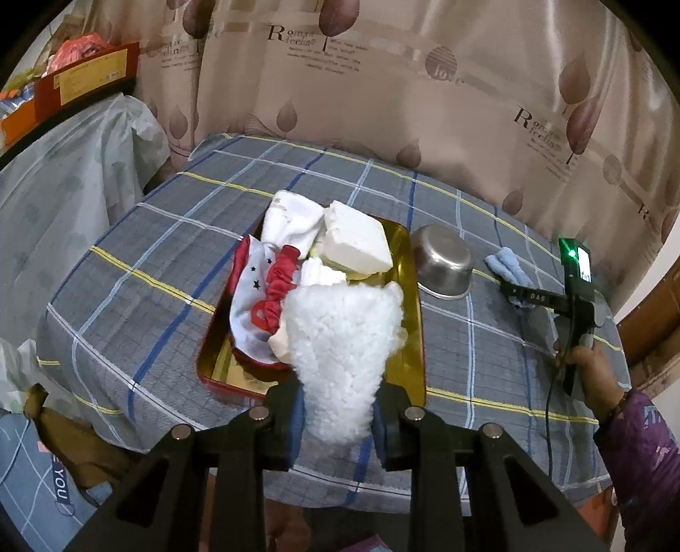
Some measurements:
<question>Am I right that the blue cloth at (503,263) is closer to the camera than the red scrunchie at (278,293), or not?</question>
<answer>No</answer>
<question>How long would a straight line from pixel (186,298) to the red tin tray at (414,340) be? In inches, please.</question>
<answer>9.2 in</answer>
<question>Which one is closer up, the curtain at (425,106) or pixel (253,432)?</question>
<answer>Pixel (253,432)</answer>
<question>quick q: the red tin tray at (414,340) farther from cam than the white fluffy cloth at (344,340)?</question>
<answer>Yes</answer>
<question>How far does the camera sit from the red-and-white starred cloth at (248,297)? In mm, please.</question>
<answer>202 mm</answer>
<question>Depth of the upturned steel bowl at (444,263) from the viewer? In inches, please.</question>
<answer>12.3 in</answer>
